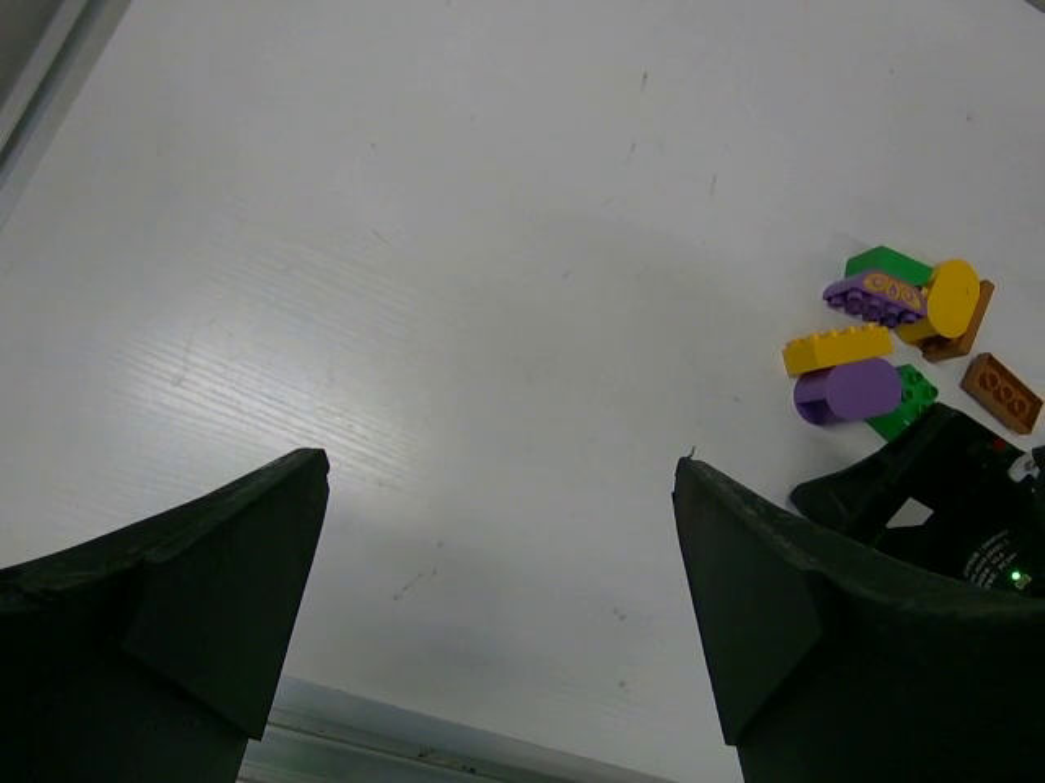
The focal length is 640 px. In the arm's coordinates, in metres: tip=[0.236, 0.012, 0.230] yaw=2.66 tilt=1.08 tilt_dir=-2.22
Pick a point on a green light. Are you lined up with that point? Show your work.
Green light: at (1016, 575)
Going straight down, the gripper lands at: (400, 491)
Gap right in the picture ≈ 0.260 m
Gap up in the picture ≈ -0.038 m
Picture right, in the arm's axes = (cos(yaw), sin(yaw)) = (cos(2.66), sin(2.66)) = (-0.886, 0.463)
Picture up, in the arm's axes = (-sin(yaw), cos(yaw)) = (-0.463, -0.886)
Move = gap right · picture right + gap up · picture up = 0.260 · (-0.886, 0.463) + (-0.038) · (-0.463, -0.886) = (-0.213, 0.154) m
Target = tip + move = (0.236, 0.012) + (-0.213, 0.154) = (0.023, 0.166) m
Distance to move = √((-0.213)² + 0.154²) = 0.263 m
Lined up (within 0.02 m)? 0.263 ≥ 0.02, so no
